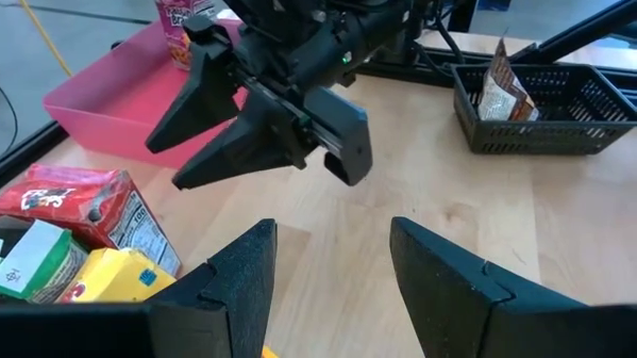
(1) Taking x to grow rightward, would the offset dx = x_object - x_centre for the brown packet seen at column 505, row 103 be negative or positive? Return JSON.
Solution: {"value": "positive"}
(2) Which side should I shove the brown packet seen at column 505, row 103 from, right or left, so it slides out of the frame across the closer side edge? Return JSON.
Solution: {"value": "left"}
